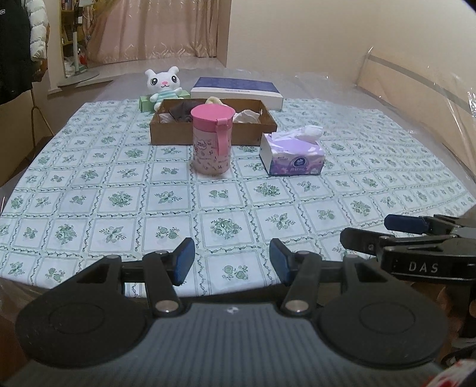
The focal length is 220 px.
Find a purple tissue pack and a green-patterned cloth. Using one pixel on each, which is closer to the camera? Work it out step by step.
Purple tissue pack: pixel (293, 156), depth ≈ 47.5 cm
Green-patterned cloth: pixel (119, 199), depth ≈ 40.5 cm
Comparison: 40.5 < 47.5
Closer to the camera: green-patterned cloth
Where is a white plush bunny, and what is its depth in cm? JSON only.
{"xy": [163, 84], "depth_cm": 69.6}
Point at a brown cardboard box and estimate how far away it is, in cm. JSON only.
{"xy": [167, 129], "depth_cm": 54.3}
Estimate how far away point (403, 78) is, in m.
1.169
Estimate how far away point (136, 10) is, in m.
1.528
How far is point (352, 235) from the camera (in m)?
0.167
